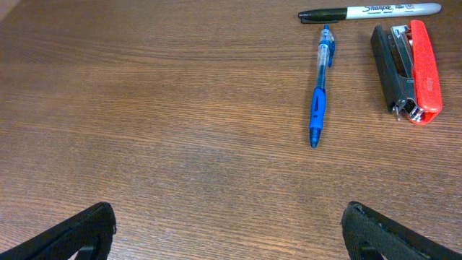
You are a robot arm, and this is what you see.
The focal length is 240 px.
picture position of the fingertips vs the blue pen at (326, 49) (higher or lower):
lower
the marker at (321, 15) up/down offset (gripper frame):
up: 7.3 cm
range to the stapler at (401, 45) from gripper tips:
21.8 cm
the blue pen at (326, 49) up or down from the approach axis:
up
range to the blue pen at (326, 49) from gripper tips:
20.3 cm
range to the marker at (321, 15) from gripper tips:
24.9 cm
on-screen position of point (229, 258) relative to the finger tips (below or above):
below
